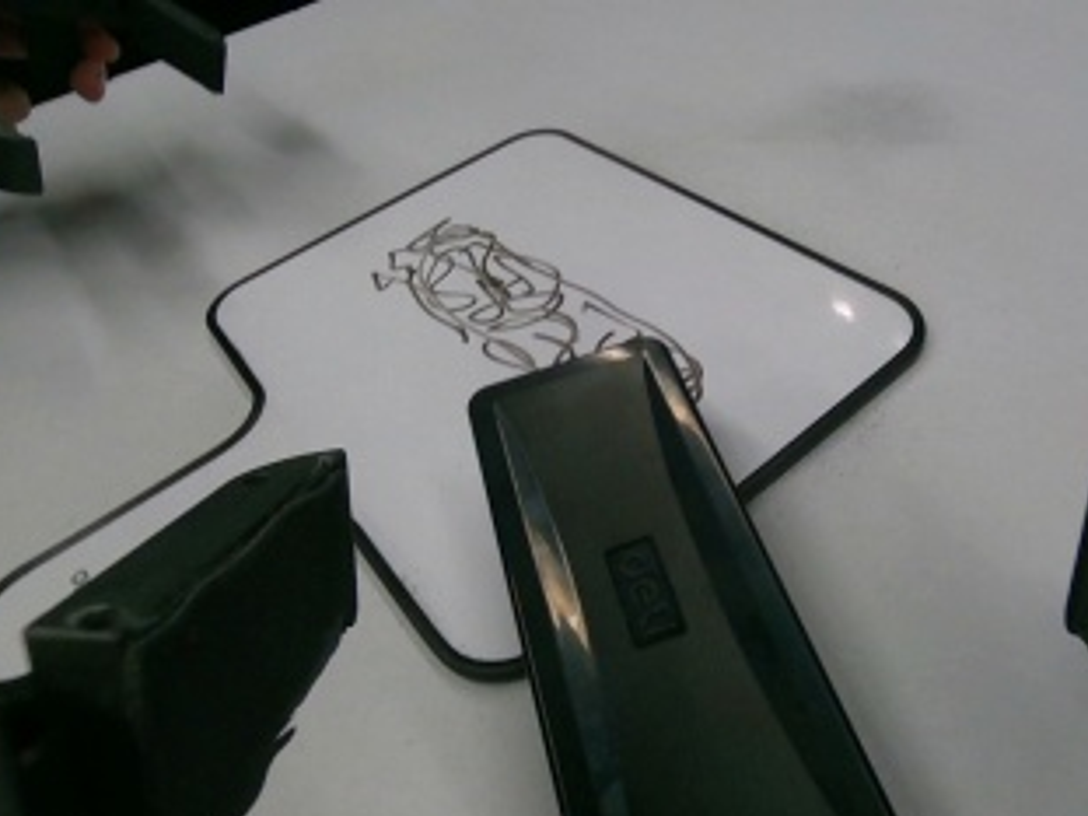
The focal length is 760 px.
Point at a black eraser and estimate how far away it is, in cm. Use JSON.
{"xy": [662, 614], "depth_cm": 13.7}
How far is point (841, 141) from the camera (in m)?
0.294
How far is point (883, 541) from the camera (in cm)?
17.6
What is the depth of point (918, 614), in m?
0.162
